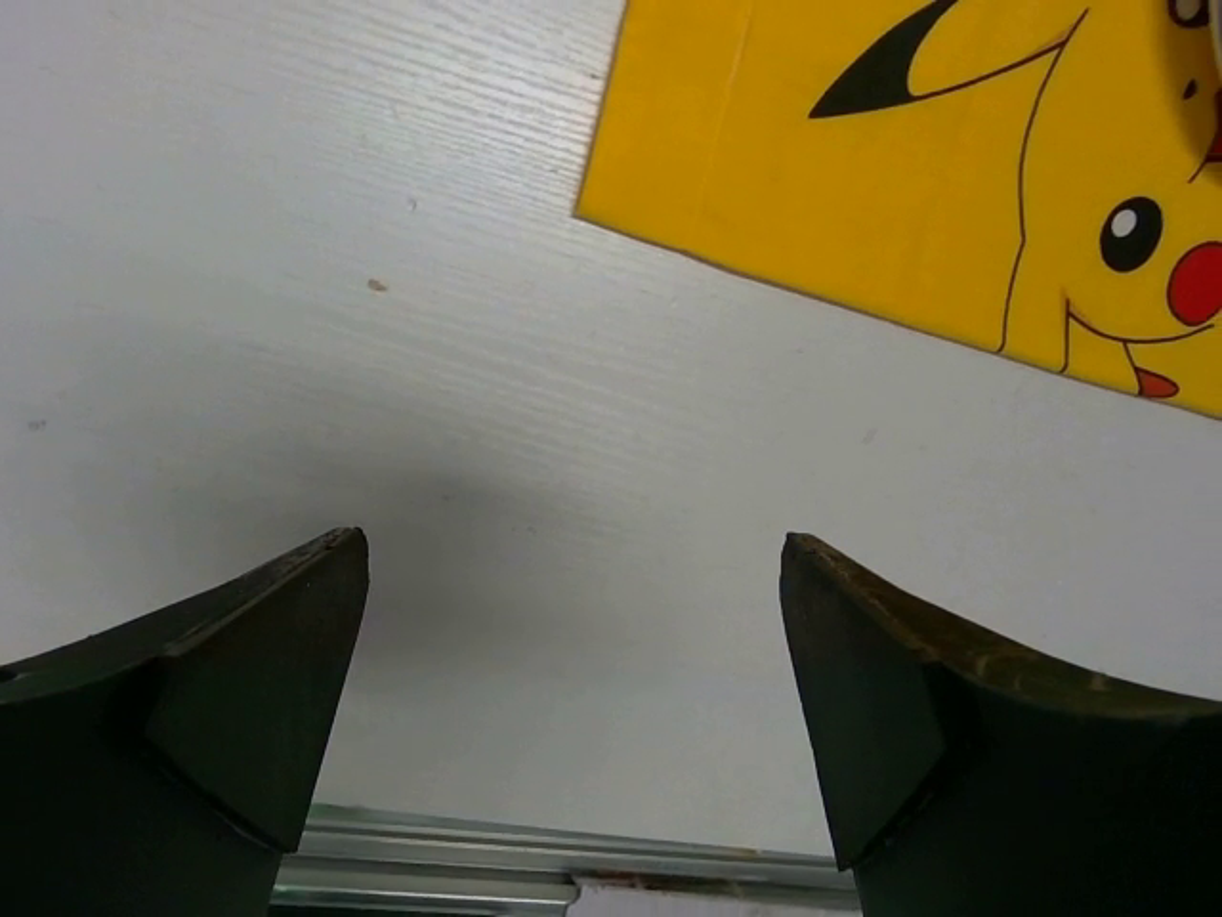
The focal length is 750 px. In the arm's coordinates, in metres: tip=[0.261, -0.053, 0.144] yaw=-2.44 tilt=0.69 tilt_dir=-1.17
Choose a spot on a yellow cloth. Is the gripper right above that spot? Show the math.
Yellow cloth: pixel (982, 172)
Going straight down, the gripper lands at: (499, 431)
Error right in the picture ≈ 0.186 m
Error up in the picture ≈ 0.094 m
Picture right, in the arm's axes = (cos(yaw), sin(yaw)) = (cos(-2.44), sin(-2.44)) = (-0.764, -0.645)
Picture up, in the arm's axes = (-sin(yaw), cos(yaw)) = (0.645, -0.764)
Move = error right * picture right + error up * picture up = 0.186 * (-0.764, -0.645) + 0.094 * (0.645, -0.764) = (-0.081, -0.192) m
New position = tip + move = (0.261, -0.053) + (-0.081, -0.192) = (0.180, -0.245) m
Distance to move = sqrt((-0.081)^2 + (-0.192)^2) = 0.208 m
Lined up (within 0.02 m)? 0.208 >= 0.02, so no
